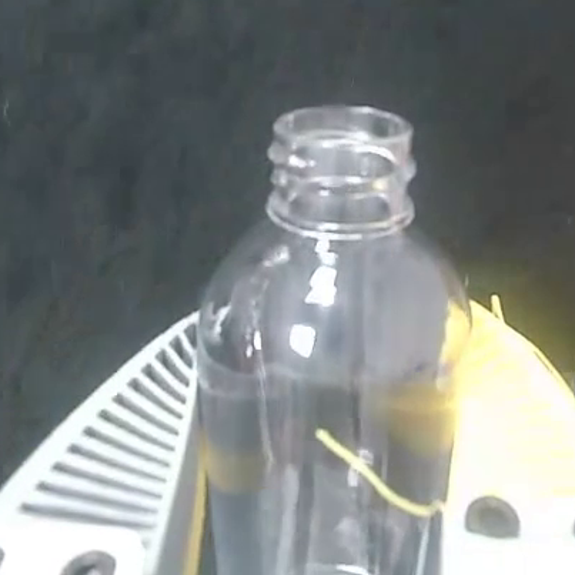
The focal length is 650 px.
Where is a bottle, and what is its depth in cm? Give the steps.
Pixel: (334, 328)
Edge pixels: (200, 342), (462, 342)
Size in pixels = 462 - 200 = 262 px
Actual size ≈ 4.1 cm
Depth = focal length * actual size / size in pixels = 650 * 4.1 / 262 = 10.2 cm
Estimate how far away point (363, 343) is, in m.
0.092
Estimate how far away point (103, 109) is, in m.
0.242
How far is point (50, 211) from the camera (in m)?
0.224
